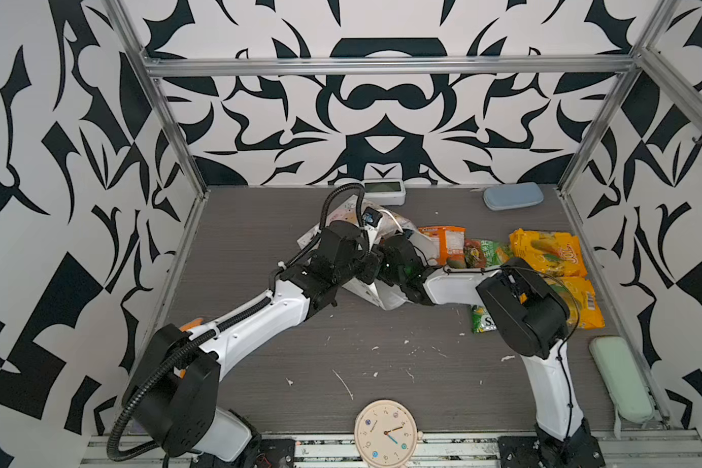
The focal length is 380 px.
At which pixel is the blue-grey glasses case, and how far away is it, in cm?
(496, 197), 117.5 cm
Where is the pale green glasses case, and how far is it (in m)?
(629, 388), 0.813 m
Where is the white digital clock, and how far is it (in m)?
(390, 191), 1.253 m
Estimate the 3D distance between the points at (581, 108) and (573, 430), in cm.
82.4
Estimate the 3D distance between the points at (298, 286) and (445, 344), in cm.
46.2
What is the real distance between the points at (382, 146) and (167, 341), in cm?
85.2
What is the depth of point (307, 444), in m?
0.781
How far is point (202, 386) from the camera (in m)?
0.435
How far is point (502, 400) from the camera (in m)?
0.829
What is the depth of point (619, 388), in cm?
80.8
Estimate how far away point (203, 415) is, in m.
0.465
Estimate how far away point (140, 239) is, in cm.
96.7
